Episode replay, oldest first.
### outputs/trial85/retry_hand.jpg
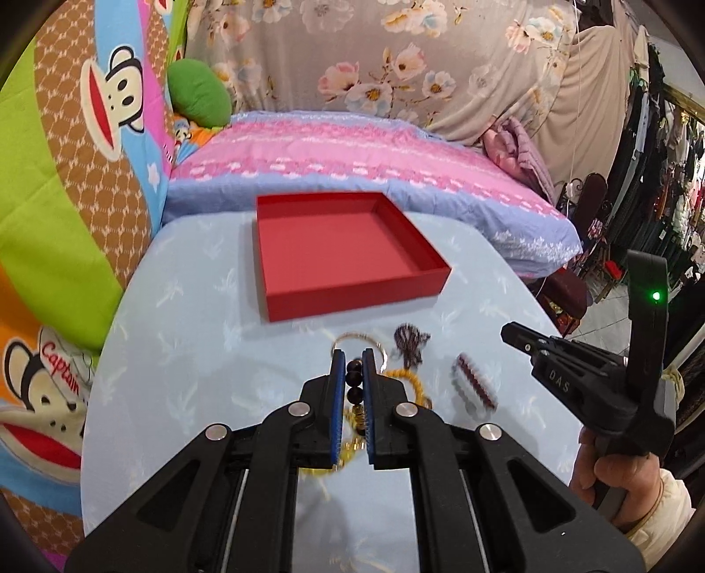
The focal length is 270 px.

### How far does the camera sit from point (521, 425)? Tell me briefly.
Roughly 244 mm from the viewpoint.

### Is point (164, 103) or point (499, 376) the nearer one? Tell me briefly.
The nearer one is point (499, 376).

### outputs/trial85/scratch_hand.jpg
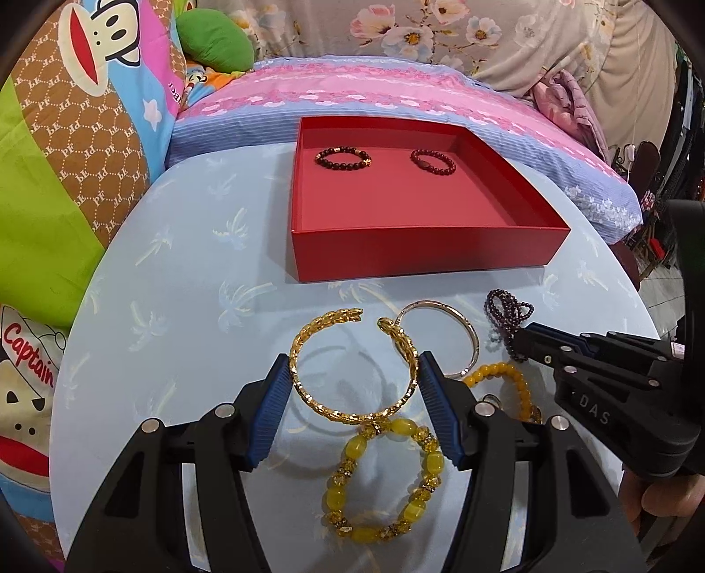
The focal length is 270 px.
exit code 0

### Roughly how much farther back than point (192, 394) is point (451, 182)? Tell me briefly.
Depth difference is 166 mm.

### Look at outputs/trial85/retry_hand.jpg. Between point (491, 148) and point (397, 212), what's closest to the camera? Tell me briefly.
It's point (397, 212).

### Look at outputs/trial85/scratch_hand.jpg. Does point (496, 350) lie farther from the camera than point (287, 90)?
nope

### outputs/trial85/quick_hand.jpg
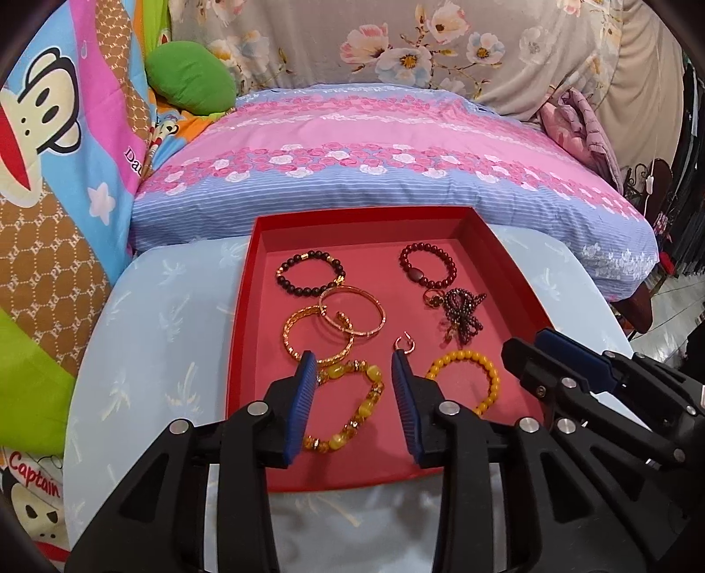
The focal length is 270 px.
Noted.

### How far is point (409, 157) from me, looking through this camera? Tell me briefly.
Estimated at 409 mm.

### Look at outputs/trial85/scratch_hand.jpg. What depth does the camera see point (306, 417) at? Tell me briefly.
Somewhere near 141 mm.

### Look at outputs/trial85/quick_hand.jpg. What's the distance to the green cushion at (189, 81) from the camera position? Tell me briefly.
481 mm from the camera.

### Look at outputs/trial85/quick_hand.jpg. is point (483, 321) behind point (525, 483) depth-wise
yep

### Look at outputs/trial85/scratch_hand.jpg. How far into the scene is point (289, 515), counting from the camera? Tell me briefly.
Roughly 104 mm from the viewpoint.

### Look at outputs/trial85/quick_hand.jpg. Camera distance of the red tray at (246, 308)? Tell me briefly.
Somewhere near 206 mm.

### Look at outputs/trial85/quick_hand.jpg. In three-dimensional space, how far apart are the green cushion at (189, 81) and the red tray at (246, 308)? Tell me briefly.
approx 738 mm

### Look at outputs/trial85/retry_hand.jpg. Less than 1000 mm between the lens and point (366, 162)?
yep

